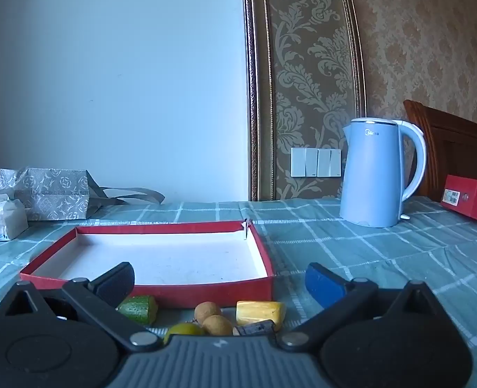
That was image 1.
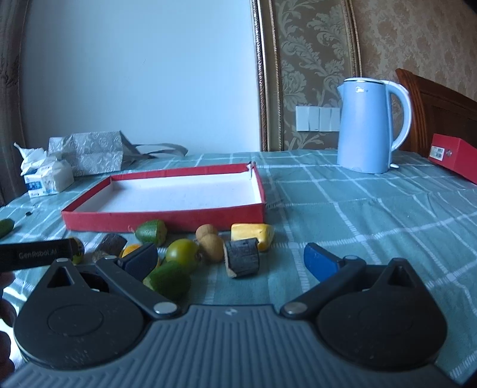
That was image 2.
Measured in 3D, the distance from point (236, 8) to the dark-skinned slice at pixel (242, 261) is 87.6 cm.
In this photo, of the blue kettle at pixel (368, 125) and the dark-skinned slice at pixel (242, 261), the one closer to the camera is the dark-skinned slice.
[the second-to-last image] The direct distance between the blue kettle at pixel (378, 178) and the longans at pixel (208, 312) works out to 45.1 cm.
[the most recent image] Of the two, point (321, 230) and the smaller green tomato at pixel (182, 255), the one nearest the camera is the smaller green tomato at pixel (182, 255).
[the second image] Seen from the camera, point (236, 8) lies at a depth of 63.7 cm.
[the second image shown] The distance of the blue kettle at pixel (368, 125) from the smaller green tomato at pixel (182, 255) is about 49.3 cm.
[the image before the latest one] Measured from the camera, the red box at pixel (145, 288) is 24.3 cm away.
